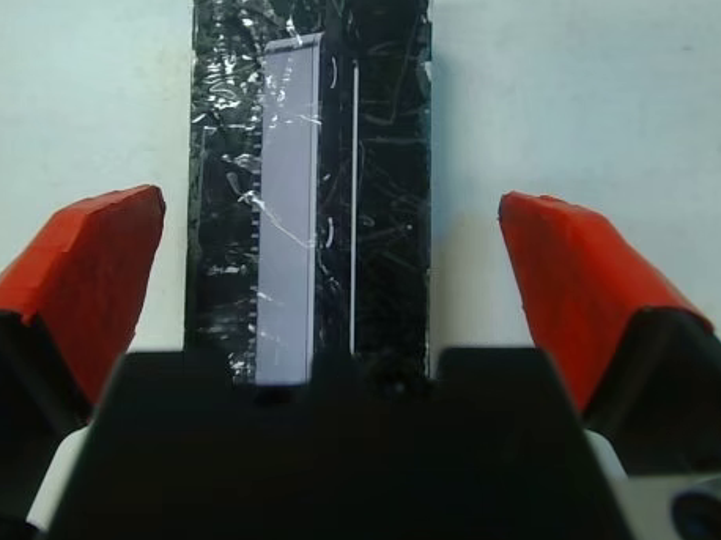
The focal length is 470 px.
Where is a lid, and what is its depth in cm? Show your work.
Position in the image: (314, 162)
Edge pixels: (254, 207), (315, 209)
Apparent span = √((315 - 254)² + (209 - 207)²) = 61 px
Physical span ≈ 1.3 cm
Distance from the camera = focal length × physical span / apparent span = 470 × 1.3 / 61 = 10.0 cm
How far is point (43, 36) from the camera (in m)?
0.125
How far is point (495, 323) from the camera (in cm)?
12.8
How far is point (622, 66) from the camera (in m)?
0.129
